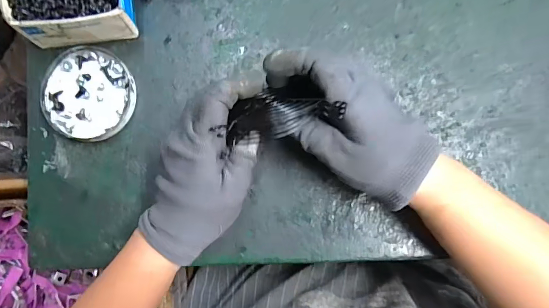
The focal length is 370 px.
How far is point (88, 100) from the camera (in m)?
0.341
